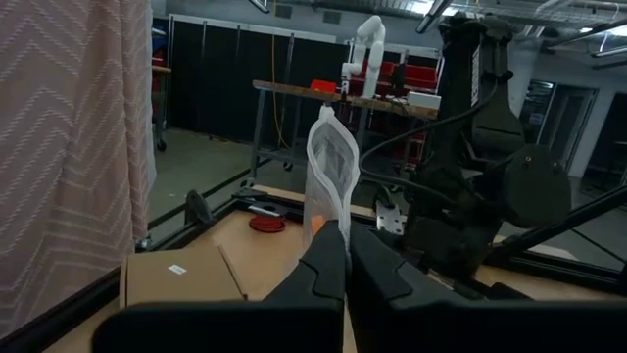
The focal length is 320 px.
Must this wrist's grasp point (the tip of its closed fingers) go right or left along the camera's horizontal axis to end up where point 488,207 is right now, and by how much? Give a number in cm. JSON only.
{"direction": "right", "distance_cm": 16.3}

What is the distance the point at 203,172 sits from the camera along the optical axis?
10.550ft

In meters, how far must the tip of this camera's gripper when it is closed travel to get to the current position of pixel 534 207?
0.257

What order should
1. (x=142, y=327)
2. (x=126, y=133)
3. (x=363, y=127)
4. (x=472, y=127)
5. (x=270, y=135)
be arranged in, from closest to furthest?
1. (x=142, y=327)
2. (x=472, y=127)
3. (x=126, y=133)
4. (x=363, y=127)
5. (x=270, y=135)

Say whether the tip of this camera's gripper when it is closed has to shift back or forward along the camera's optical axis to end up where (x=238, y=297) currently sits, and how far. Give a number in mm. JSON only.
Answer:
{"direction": "forward", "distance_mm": 183}

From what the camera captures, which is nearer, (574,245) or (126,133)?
(126,133)

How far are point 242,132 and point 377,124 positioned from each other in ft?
6.552

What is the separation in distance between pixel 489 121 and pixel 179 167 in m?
3.284

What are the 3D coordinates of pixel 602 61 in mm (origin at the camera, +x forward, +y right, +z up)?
(4480, 4094, 1685)

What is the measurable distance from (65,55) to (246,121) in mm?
3637

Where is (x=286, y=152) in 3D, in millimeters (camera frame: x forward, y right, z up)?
(3445, -313, 291)

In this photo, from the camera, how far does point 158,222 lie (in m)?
2.052

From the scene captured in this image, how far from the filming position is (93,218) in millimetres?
1043

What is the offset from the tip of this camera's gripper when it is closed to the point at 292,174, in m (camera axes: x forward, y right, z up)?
(3.424, -0.266, 0.078)

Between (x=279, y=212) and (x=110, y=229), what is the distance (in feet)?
2.723

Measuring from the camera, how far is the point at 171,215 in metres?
2.178

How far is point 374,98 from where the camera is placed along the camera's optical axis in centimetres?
260.2

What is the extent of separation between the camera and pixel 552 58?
464.6cm

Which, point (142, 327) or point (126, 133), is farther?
point (126, 133)

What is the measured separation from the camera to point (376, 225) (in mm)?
615

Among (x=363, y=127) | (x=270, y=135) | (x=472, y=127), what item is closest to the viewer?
(x=472, y=127)

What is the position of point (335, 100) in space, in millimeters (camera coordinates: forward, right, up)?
(2614, 165, 649)

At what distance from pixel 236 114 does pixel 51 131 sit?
3.712 metres

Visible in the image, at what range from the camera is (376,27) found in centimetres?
234.4

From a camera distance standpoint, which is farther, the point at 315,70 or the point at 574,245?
the point at 315,70

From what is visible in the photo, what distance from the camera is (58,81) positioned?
841 millimetres

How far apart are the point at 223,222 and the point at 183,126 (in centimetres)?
449.5
